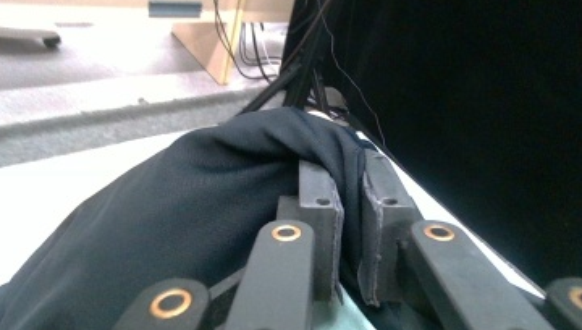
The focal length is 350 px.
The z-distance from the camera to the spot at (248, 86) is 72.0 inches.
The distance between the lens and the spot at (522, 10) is 40.2 inches.
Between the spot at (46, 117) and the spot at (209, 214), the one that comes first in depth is the spot at (209, 214).
